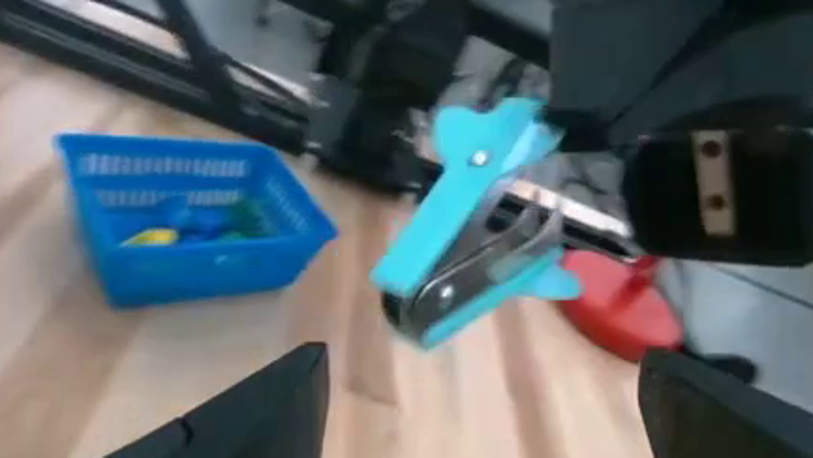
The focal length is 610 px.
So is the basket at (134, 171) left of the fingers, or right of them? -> Left
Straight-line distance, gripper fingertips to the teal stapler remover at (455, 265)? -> 0.024 m
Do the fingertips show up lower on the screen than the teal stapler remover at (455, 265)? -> Yes
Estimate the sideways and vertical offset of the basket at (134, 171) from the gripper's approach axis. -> Left 0.214 m, then down 0.028 m
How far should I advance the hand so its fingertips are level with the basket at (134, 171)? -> 0.312 m
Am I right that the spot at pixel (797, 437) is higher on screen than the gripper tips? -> No
